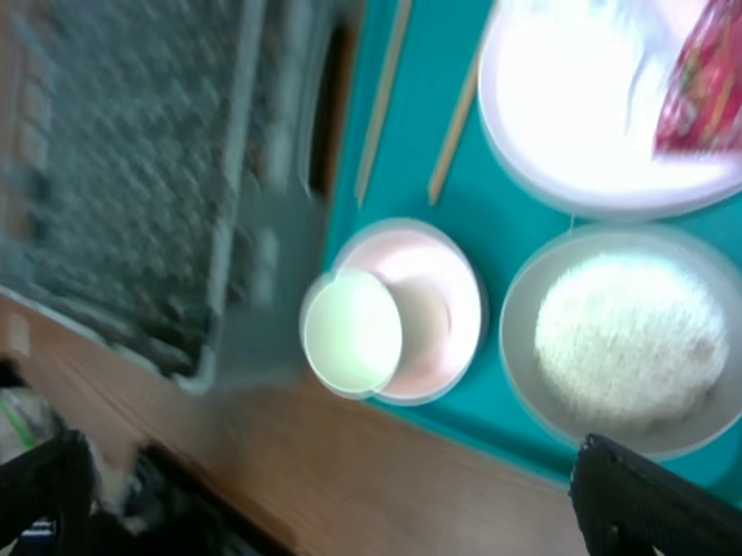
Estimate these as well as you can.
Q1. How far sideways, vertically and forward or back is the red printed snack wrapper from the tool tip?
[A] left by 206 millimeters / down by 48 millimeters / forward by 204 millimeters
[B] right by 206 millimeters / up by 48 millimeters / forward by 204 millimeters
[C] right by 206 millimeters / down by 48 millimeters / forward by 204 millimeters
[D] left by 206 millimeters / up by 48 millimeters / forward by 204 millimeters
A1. B

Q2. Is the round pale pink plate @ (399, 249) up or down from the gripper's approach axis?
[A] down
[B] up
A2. A

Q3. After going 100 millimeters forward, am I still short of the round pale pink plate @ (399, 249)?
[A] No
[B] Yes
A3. B

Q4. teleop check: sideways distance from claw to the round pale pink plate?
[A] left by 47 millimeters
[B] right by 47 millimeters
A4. B

